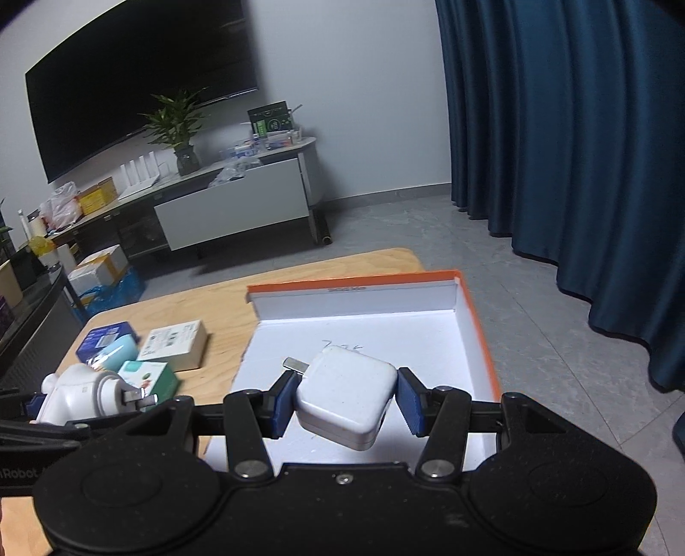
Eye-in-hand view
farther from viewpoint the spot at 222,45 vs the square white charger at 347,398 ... the spot at 222,45
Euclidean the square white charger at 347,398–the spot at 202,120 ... 157.2 cm
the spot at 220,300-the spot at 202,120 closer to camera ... the spot at 220,300
